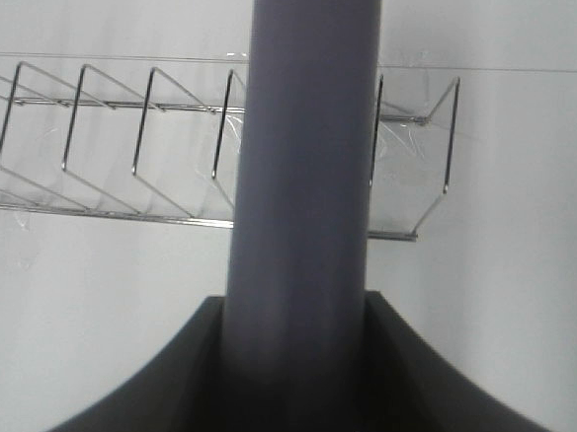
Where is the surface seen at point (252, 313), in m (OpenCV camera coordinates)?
(-0.007, 0.018, 0.093)

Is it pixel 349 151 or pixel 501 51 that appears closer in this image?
pixel 349 151

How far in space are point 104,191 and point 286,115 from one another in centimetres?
28.9

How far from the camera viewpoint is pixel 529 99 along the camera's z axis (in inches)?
13.16

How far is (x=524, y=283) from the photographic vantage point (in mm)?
317

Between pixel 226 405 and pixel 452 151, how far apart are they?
11.07 inches

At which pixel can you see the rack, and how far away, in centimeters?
(123, 149), 36.4 centimeters

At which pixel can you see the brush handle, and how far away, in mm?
[304, 179], 94 mm

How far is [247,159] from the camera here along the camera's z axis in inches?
3.91

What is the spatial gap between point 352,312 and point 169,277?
0.875 ft

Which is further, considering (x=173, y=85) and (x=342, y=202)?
(x=173, y=85)

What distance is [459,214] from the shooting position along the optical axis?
0.328 meters

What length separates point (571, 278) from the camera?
31.4 cm

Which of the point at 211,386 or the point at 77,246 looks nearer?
the point at 211,386

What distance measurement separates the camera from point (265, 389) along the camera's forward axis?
9.1cm

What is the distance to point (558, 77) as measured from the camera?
33.4 cm

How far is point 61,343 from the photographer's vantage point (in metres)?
0.347

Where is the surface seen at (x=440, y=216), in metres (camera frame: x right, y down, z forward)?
(0.101, 0.000, 0.329)

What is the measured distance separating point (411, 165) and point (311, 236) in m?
0.259
